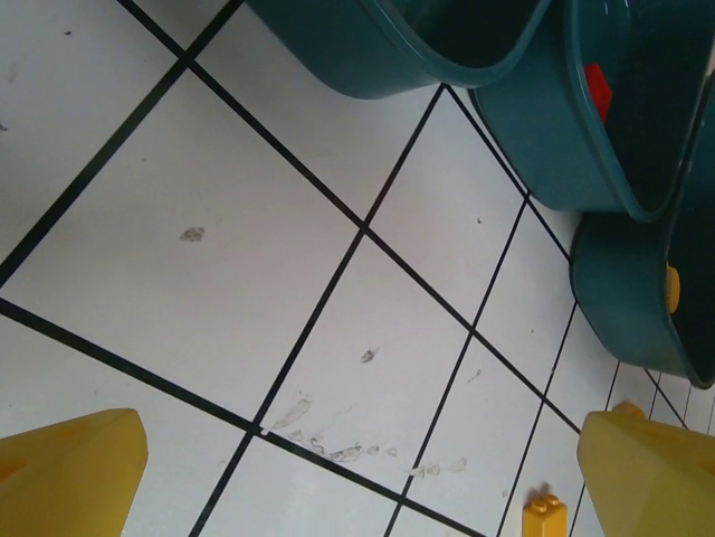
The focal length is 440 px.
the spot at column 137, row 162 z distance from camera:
148 millimeters.
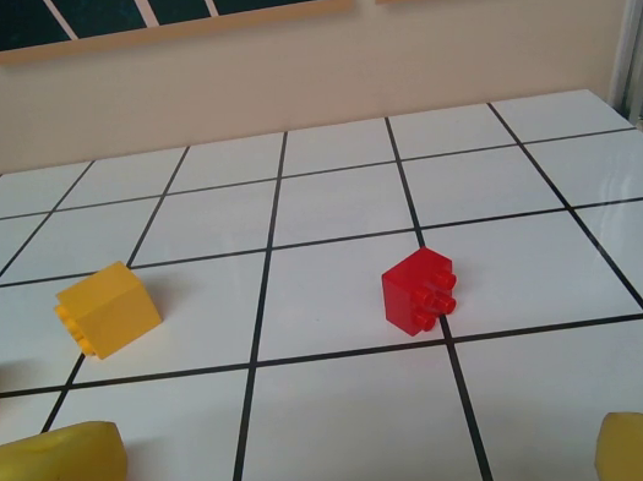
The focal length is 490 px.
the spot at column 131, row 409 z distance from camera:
235 millimeters.
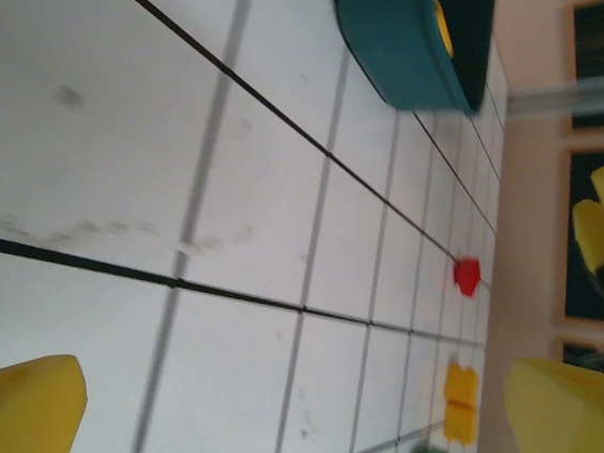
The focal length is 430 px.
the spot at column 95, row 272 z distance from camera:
147 millimeters.
